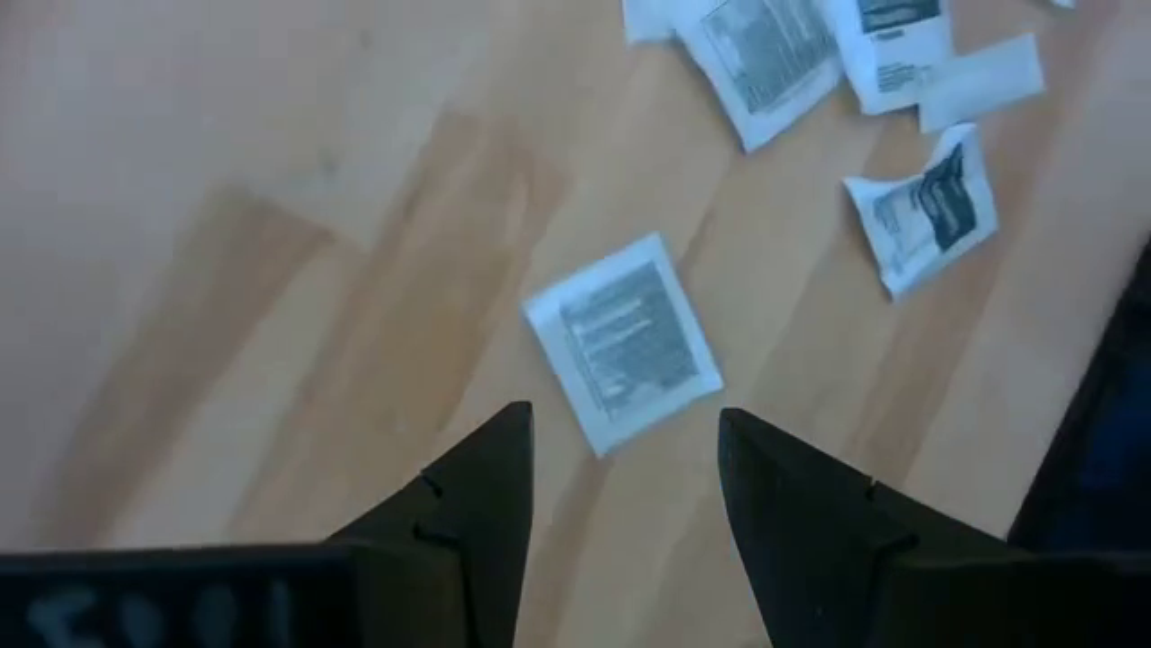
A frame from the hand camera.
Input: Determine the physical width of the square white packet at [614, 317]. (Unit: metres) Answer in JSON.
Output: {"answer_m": 0.049}
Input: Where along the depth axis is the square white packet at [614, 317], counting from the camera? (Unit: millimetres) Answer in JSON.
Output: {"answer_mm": 187}
